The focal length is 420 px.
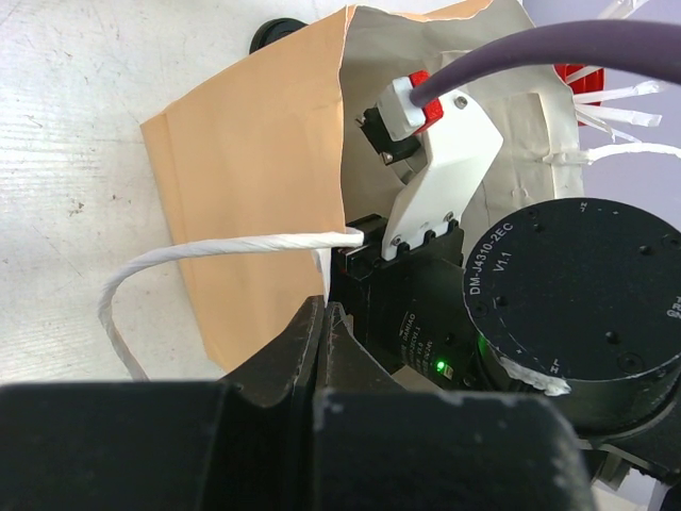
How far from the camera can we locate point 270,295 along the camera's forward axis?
0.215 m

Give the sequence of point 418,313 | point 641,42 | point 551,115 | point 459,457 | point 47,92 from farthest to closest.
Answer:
point 47,92 > point 551,115 > point 418,313 > point 641,42 > point 459,457

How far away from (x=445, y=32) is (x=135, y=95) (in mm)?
244

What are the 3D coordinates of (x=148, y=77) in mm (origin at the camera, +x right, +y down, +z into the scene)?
(-149, -144, 325)

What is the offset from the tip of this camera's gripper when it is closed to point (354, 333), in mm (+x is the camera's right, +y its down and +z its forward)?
(13, 20, 61)

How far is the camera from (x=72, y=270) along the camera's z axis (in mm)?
306

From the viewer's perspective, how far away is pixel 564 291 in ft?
0.347

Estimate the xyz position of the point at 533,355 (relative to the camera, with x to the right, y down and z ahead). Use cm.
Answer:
(4.8, 2.3, 10.2)

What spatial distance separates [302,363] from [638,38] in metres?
0.081

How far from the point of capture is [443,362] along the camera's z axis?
0.180 metres

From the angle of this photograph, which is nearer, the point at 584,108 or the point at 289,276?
the point at 289,276

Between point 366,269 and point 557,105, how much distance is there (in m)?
0.130

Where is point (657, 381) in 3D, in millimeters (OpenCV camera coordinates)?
(76, 29, 98)

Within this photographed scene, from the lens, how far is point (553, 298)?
106 millimetres

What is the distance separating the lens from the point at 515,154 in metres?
0.228

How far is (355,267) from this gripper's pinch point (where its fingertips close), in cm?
4.3

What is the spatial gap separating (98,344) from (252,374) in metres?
0.298

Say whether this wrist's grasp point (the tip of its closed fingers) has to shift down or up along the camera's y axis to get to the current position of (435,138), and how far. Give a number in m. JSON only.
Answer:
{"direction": "up", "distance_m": 0.065}

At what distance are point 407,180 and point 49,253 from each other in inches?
10.40

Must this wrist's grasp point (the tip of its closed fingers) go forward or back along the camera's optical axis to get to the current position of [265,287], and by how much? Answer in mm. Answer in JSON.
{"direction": "forward", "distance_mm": 68}

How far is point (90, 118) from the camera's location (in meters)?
0.303

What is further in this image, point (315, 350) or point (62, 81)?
point (62, 81)

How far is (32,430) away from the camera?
0.031 meters

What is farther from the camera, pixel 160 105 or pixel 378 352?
pixel 160 105

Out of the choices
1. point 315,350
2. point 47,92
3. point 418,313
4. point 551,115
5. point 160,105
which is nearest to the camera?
point 315,350

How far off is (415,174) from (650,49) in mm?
114

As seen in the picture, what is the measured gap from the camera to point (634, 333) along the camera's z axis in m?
0.095
